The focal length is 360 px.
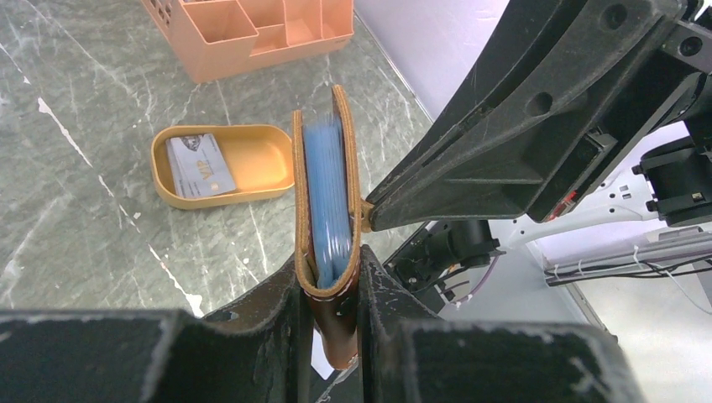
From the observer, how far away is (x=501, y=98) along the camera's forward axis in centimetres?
14.5

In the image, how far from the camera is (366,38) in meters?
0.78

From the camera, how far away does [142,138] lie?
46.8 cm

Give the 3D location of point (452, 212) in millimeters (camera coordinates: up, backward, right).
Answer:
(-4, -171, 46)

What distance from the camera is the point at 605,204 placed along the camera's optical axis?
1.471ft

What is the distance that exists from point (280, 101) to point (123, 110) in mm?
228

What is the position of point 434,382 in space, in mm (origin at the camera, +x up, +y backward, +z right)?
(-15, -30, 7)

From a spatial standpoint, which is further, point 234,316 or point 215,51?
point 215,51

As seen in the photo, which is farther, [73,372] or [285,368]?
[285,368]

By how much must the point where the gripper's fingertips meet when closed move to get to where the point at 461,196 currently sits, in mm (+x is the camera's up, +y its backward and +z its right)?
(21, -18, 55)

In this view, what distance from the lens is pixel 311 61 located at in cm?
67.1

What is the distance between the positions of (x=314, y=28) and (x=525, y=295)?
2.236 feet

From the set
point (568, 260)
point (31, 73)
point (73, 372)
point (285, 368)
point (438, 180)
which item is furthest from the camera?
point (568, 260)

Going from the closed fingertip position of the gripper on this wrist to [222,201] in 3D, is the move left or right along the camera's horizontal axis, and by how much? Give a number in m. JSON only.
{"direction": "left", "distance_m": 0.165}

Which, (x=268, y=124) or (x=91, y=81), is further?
(x=268, y=124)

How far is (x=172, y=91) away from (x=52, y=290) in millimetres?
292

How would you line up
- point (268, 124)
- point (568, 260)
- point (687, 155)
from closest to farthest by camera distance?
point (687, 155), point (268, 124), point (568, 260)

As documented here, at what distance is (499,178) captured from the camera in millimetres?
159

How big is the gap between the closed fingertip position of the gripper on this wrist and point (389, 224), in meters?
0.03

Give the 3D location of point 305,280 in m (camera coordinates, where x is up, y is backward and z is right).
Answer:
(-0.021, -0.101, -0.014)

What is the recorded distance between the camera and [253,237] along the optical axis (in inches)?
19.81

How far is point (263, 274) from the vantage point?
492mm

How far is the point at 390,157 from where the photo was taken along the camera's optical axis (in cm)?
69.6

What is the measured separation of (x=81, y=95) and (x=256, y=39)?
0.25 meters

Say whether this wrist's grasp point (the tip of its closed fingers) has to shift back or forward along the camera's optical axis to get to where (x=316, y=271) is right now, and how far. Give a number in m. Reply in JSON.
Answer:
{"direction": "back", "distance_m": 0.037}

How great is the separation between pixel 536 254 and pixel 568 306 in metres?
0.14
